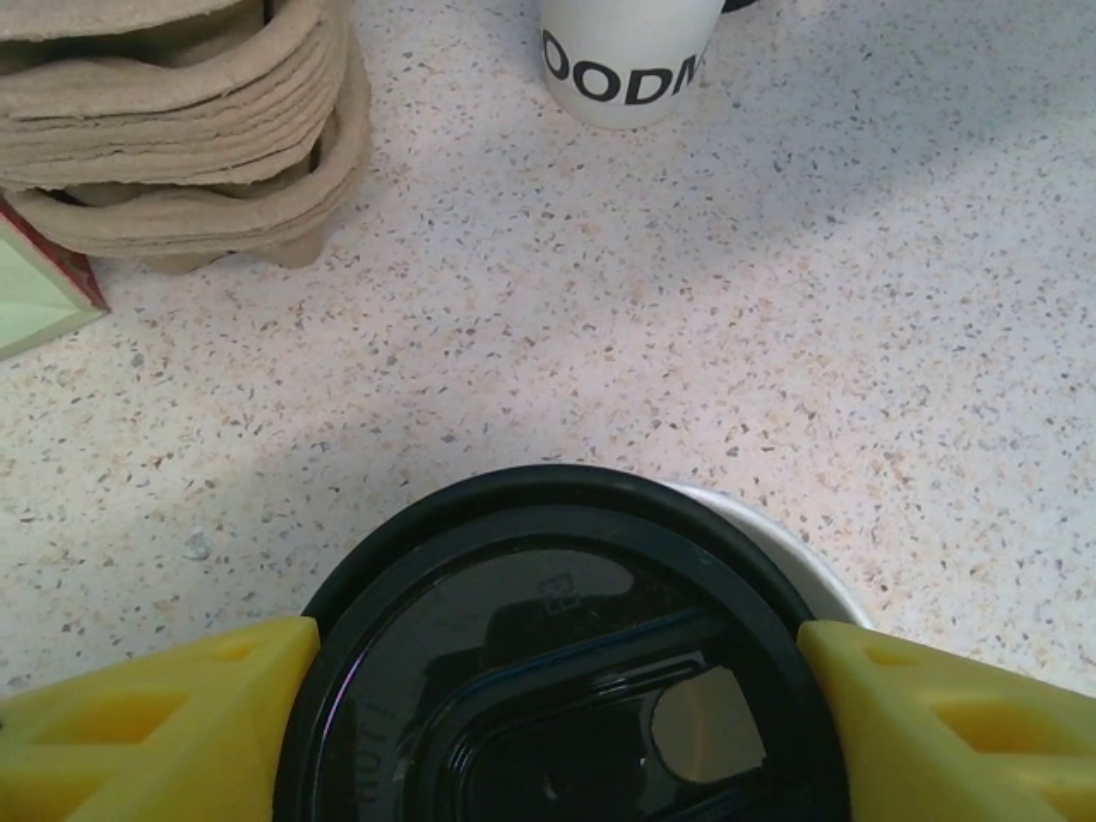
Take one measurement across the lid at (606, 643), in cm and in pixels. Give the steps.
True size ≈ 6.0 cm
Edge pixels: (322, 643), (793, 643)
Size in pixels = 793 - 322 = 471 px
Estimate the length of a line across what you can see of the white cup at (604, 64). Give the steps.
True size ≈ 6.0 cm
Edge pixels: (545, 64), (699, 64)
Size in pixels = 699 - 545 = 154 px
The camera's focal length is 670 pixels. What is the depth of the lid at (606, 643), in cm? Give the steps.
Distance = focal length × true size / size in pixels = 670 × 6.0 / 471 = 8.5 cm
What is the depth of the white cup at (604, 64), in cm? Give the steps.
Distance = focal length × true size / size in pixels = 670 × 6.0 / 154 = 26.1 cm
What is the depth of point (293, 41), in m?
0.156
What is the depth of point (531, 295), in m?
0.241
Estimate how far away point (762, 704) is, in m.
0.082
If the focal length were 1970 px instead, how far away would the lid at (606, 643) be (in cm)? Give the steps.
Distance = focal length × true size / size in pixels = 1970 × 6.0 / 471 = 25.1 cm
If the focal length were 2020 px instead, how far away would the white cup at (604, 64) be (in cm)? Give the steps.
Distance = focal length × true size / size in pixels = 2020 × 6.0 / 154 = 78.7 cm
